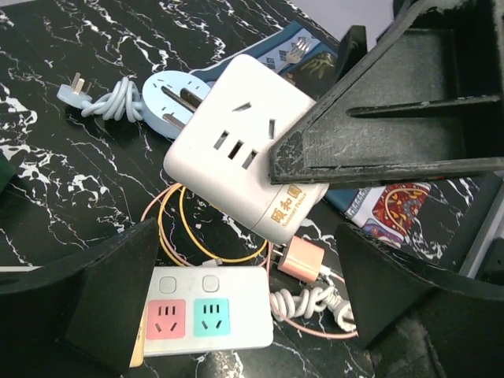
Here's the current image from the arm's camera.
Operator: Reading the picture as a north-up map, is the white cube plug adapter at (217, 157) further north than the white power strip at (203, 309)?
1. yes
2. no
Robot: 1
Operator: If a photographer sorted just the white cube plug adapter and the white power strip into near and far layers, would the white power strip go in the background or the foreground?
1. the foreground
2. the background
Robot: 2
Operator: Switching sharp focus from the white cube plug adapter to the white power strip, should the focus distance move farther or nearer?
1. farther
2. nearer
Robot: 1
